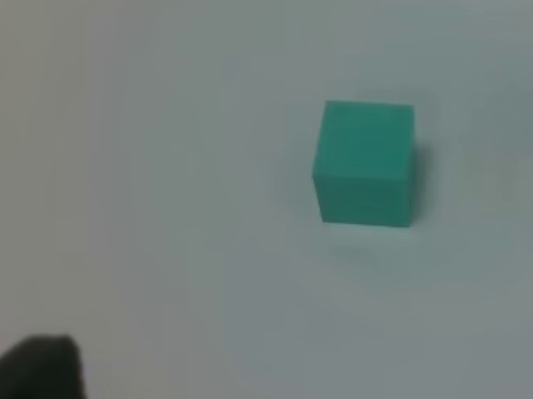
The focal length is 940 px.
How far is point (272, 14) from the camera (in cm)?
43.1
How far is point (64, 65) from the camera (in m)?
0.415
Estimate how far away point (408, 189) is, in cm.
34.0
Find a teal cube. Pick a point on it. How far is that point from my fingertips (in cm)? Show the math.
Where the fingertips would meet: pixel (407, 364), depth ≈ 12.0 cm
Teal cube: pixel (365, 150), depth ≈ 33.8 cm
Ahead = object depth − fingertip depth = 33.8 − 12.0 = 21.8 cm
Right of the fingertips ≈ -1.1 cm
Down from the fingertips ≈ -2.2 cm
Total distance = √(ahead² + right² + down²) = √(21.8² + (-1.1)² + (-2.2)²) = 21.9 cm
